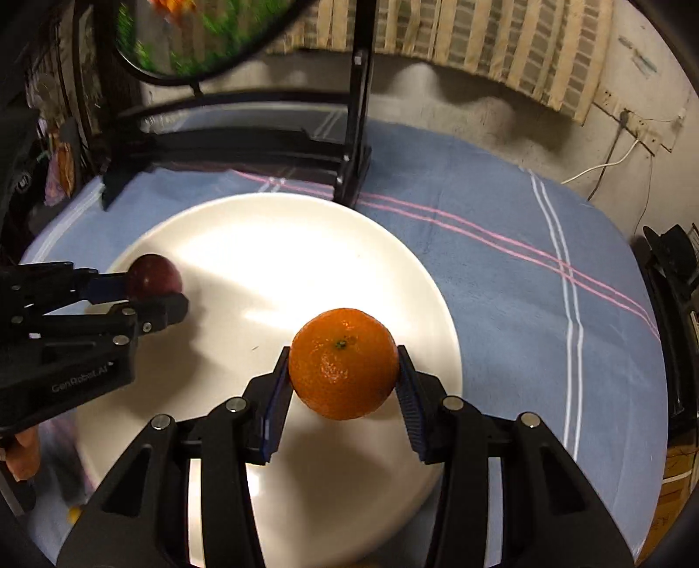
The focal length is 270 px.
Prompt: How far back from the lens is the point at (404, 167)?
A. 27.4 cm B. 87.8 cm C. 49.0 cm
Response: A

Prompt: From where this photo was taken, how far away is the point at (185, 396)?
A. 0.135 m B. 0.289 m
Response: A

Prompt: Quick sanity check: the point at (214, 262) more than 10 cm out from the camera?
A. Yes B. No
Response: A

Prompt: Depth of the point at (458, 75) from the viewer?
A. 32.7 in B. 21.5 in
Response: B

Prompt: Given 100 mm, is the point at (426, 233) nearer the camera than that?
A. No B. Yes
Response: A

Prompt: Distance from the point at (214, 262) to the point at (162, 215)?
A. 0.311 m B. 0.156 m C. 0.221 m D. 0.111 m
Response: D

